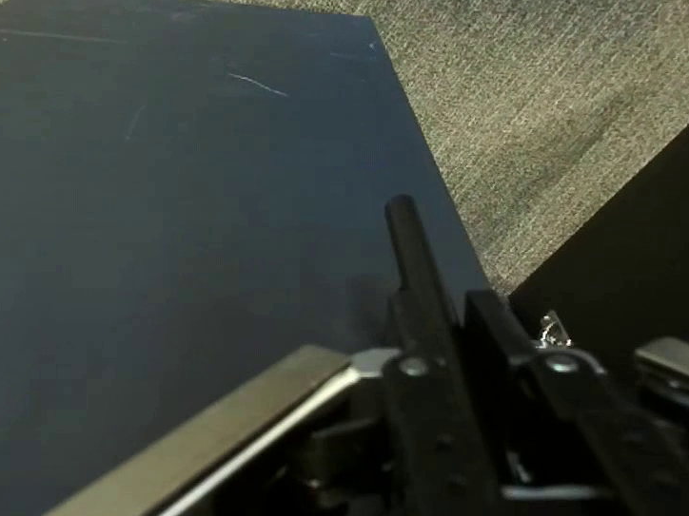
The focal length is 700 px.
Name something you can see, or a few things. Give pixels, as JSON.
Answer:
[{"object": "handle", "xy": [409, 237]}]

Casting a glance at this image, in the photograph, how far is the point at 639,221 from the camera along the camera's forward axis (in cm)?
71.8

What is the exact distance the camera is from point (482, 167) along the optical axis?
842 mm

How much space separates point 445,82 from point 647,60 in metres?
0.224

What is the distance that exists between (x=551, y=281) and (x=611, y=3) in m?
0.303

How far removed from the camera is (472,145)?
2.712 ft

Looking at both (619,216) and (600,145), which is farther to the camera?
(600,145)

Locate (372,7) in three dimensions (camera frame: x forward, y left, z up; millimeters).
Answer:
(739, -29, 264)

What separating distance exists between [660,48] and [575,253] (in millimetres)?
244

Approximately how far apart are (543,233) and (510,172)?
0.332 ft

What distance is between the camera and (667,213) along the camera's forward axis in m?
0.692

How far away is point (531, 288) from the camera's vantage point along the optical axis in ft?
2.639

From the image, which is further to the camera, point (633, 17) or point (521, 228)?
point (521, 228)

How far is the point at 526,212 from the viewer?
87.6cm

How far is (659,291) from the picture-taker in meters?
0.650

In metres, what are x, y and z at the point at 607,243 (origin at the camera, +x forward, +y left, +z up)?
(0.742, -0.277, 0.015)

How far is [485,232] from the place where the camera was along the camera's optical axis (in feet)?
2.909
